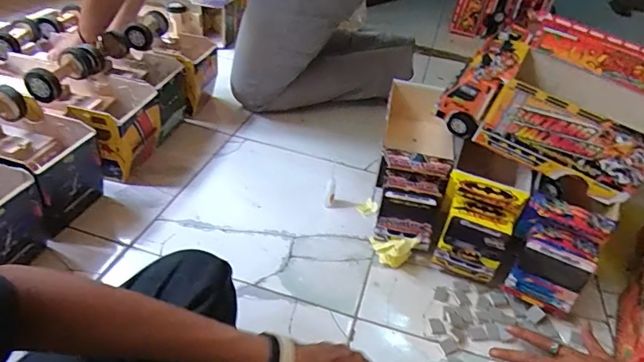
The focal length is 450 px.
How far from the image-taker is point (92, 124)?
802 mm

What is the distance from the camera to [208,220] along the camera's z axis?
82.5 cm

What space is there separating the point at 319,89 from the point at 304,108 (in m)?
0.060

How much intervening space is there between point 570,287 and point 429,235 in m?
0.225

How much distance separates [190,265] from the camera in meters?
0.510

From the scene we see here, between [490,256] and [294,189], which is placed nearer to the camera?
[490,256]

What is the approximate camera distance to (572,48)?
842mm

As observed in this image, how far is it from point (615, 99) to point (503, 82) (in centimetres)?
24.6

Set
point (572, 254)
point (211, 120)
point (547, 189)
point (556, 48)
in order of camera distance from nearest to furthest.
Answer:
point (572, 254) → point (547, 189) → point (556, 48) → point (211, 120)

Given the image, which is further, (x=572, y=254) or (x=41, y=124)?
(x=41, y=124)

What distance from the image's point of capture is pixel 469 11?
1.582 m

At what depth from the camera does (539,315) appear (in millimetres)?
707

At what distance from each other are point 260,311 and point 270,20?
0.576 m

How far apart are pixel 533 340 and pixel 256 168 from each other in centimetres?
60.5

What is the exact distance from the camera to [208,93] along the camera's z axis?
43.22 inches

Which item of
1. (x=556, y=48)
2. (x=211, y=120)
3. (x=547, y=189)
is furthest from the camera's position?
(x=211, y=120)

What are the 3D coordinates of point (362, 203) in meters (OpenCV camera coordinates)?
(0.082, 0.045, 0.906)

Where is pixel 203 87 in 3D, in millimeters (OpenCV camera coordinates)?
(-283, -223, 1074)

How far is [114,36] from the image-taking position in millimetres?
1028

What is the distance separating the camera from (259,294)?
70.9 cm

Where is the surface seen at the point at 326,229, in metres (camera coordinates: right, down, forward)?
(0.008, 0.091, 0.846)

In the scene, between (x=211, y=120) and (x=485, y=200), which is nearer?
(x=485, y=200)

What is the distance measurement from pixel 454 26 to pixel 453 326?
122.7cm
